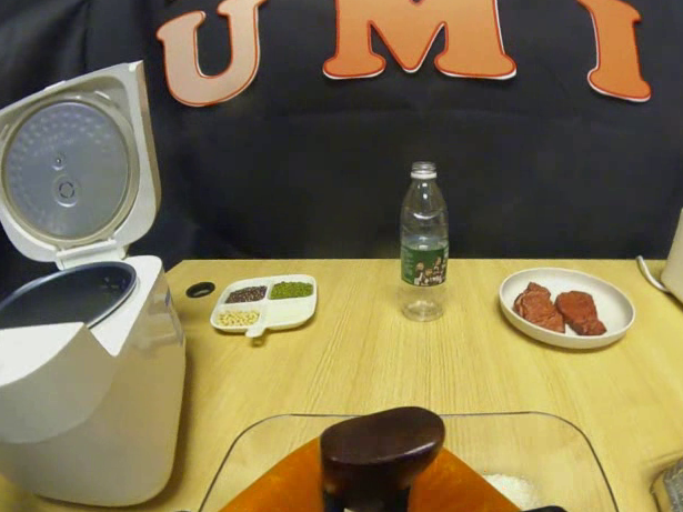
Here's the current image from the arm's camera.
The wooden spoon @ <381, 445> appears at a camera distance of 83 mm.
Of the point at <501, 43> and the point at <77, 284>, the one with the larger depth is the point at <501, 43>.
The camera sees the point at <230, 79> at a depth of 680 mm.
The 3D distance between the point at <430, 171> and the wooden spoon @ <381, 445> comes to 407 mm.
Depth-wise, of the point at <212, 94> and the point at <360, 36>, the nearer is the point at <360, 36>.
